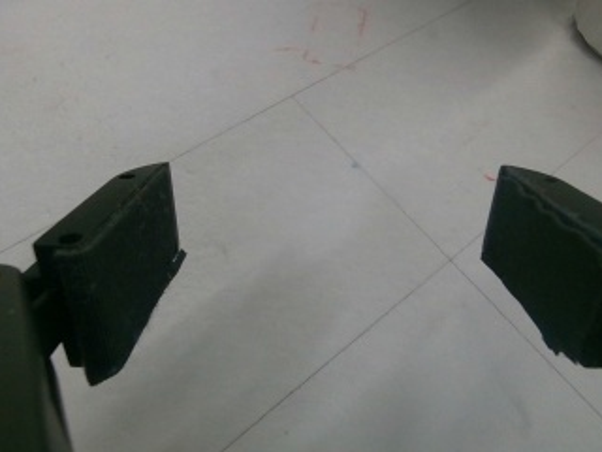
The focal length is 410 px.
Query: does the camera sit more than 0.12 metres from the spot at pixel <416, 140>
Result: yes
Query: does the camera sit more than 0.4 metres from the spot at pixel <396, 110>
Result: no
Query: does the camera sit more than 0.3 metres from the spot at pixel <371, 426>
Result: no
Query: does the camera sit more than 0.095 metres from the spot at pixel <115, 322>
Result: no
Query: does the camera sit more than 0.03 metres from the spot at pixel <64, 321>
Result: yes
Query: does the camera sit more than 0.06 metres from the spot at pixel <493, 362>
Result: yes
